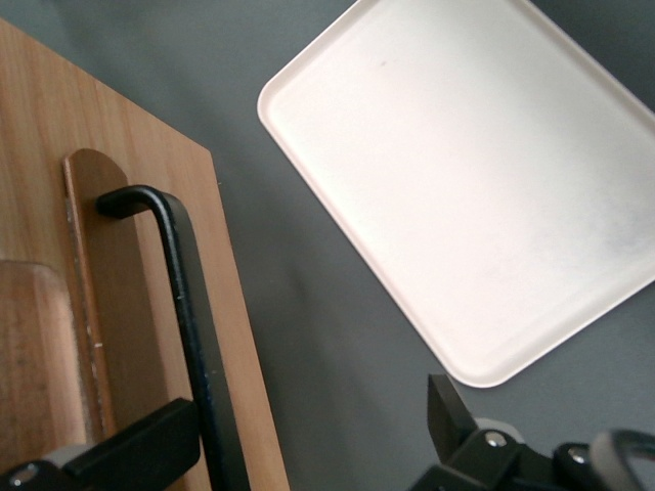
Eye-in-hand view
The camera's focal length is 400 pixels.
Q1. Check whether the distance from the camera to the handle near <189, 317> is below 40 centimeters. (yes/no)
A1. yes

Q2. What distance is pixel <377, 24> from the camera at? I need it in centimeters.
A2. 41.1

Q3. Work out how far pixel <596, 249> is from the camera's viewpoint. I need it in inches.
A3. 13.4

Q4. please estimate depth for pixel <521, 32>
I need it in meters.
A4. 0.371

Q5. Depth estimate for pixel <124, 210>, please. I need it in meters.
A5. 0.195

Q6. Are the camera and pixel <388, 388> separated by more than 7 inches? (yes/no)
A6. yes

